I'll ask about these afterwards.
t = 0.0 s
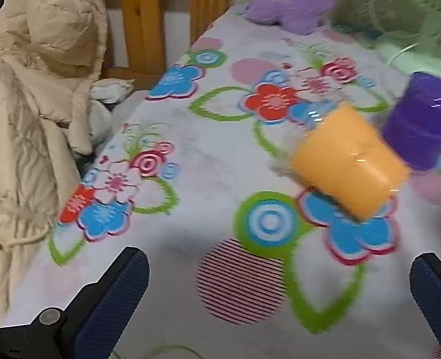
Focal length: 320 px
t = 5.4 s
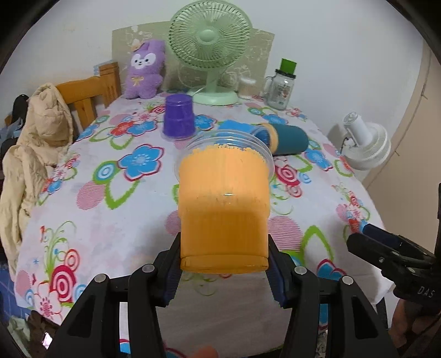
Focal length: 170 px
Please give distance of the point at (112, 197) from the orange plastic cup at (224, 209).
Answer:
204 mm
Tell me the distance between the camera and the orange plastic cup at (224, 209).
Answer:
85 mm
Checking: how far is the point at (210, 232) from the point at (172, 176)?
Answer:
188 mm
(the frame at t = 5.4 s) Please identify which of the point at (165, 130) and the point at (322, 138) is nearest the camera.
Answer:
the point at (165, 130)
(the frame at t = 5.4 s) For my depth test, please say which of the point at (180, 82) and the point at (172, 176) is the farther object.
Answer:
the point at (180, 82)
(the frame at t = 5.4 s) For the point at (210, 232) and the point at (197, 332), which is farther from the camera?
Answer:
the point at (197, 332)
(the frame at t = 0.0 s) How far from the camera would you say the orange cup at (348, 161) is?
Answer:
197 mm
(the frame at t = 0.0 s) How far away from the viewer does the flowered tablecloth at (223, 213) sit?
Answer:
230 mm
